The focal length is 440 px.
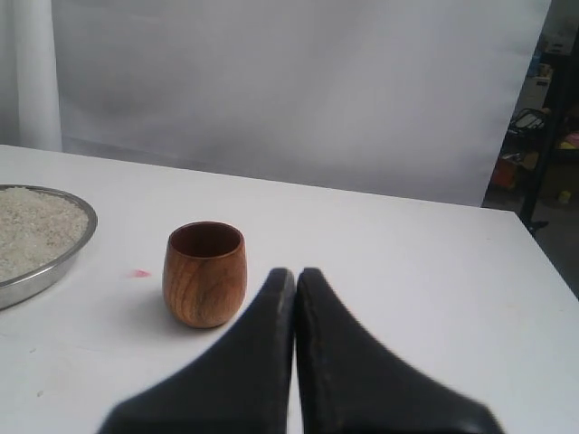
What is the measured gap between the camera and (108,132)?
34.93 inches

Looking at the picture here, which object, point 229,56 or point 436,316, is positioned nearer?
point 436,316

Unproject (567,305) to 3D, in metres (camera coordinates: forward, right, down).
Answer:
(0.488, 0.302, 0.116)

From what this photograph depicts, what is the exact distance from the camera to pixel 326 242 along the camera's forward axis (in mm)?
562

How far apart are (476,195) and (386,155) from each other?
0.580 feet

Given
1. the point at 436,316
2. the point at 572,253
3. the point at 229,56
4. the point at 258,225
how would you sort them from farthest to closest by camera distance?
1. the point at 572,253
2. the point at 229,56
3. the point at 258,225
4. the point at 436,316

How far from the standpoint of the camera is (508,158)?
9.515ft

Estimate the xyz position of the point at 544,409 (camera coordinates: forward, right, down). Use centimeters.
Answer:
(35.8, 20.3, 16.8)

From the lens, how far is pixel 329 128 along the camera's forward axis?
78.2cm

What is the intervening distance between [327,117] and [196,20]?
0.274 m

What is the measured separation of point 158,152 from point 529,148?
2808mm

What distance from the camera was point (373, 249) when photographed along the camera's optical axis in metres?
0.558

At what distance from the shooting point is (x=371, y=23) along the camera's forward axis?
0.706 metres

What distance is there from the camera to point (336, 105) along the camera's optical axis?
0.765 m

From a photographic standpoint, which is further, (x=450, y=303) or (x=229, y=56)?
(x=229, y=56)

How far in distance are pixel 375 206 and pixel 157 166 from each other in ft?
1.178

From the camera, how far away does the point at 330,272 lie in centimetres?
50.3

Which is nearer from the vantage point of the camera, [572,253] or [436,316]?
[436,316]

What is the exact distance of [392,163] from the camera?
788mm

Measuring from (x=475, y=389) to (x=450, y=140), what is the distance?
1.587 feet

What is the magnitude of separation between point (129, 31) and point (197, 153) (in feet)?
0.792

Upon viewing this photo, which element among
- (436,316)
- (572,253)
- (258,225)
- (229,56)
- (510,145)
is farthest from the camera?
(510,145)

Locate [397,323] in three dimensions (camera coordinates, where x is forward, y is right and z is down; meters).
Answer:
(0.435, 0.106, 0.121)
